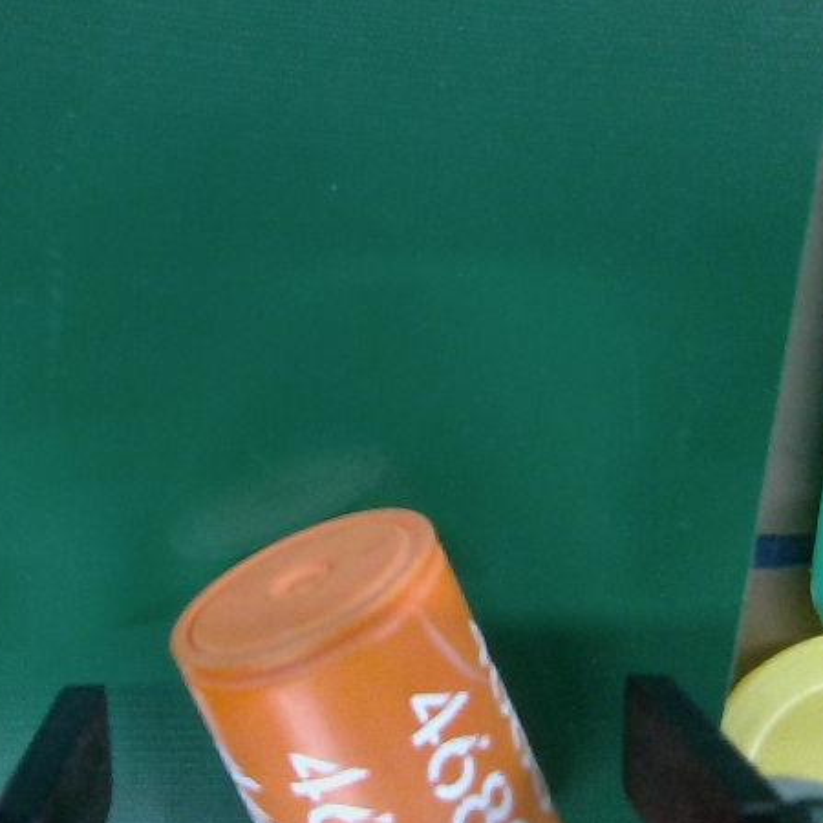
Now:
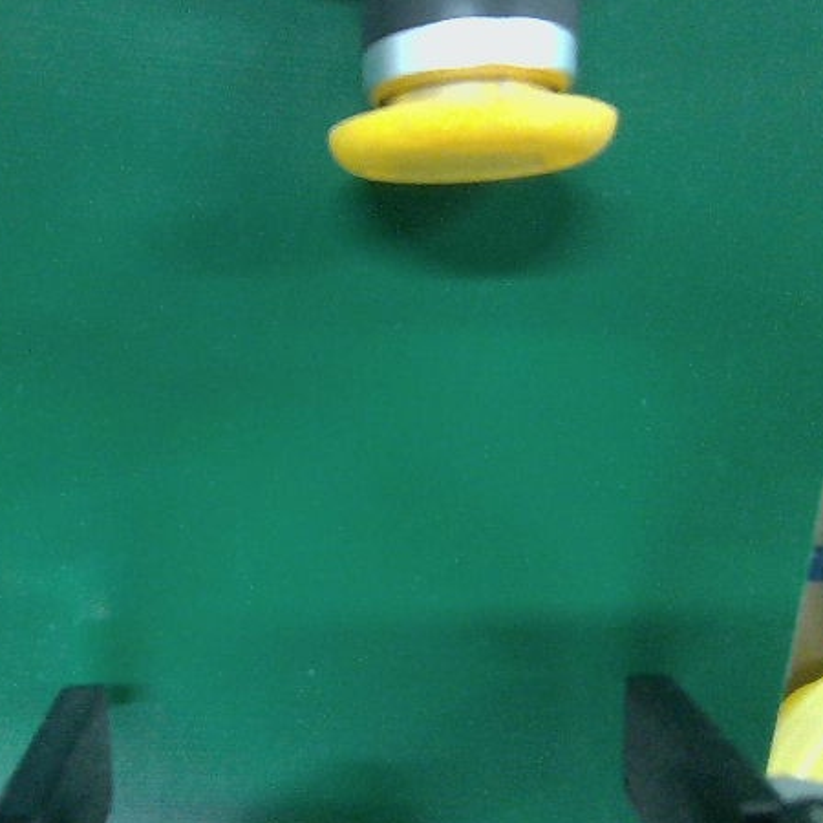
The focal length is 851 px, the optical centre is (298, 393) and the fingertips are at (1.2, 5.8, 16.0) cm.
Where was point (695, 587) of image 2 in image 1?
[657, 583]
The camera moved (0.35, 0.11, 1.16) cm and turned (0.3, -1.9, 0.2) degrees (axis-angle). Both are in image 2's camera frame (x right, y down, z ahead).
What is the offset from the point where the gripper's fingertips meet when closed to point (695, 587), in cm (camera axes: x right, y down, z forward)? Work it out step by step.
Same point in image 1: (657, 583)
Lens distortion: small
With the camera's turn undone = (657, 583) rotated by (-0.3, 1.9, -0.2) degrees = (692, 589)
Parallax in x = 692 − 695 = -3 px, too small to triangulate
Estimated depth ≈ 14.6 cm
Right of the camera = (x − centre x) × depth ÷ focal length = (695 − 298) × 14.6 ÷ 851 = 6.8 cm
Down from the camera = (y − centre y) × depth ÷ focal length = (587 − 393) × 14.6 ÷ 851 = 3.3 cm
Offset = (right, down, depth) − fingertips = (6.8, 3.3, 14.6) − (1.2, 5.8, 16.0) = (5.6, -2.5, -1.4) cm
Is that point where the fingertips would close? no
